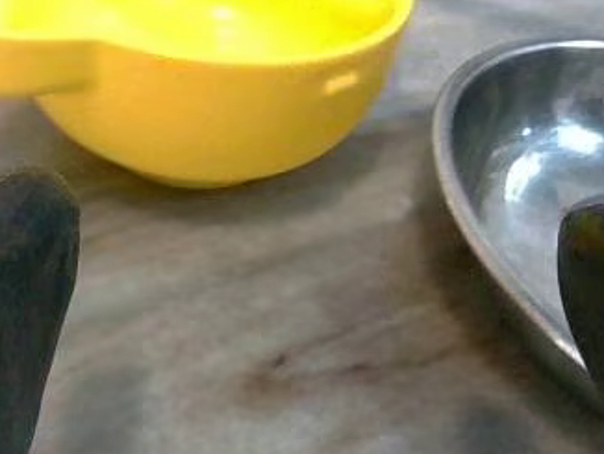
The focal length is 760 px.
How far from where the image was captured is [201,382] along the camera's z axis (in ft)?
0.493

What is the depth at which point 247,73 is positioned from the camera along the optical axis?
0.517ft

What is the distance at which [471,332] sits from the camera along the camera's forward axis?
174mm

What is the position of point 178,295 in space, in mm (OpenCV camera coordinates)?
(-27, 15, 165)

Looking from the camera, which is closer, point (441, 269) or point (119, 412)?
point (119, 412)

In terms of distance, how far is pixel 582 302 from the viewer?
99mm

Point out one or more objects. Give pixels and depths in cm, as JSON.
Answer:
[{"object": "bowl", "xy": [171, 26], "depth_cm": 23.0}]

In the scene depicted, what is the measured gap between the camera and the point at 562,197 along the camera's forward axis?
0.685 feet

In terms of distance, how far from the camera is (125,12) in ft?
0.735

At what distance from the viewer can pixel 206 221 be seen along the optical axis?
0.183 m

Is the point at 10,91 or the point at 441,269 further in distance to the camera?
the point at 441,269

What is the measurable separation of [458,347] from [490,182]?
0.182ft

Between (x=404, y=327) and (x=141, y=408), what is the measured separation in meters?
0.061

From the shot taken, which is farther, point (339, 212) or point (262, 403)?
point (339, 212)

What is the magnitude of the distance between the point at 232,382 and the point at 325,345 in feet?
0.074

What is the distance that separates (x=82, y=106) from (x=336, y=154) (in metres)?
0.074

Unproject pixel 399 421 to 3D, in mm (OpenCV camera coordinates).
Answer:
(19, 38, 154)

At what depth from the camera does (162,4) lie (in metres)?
0.231
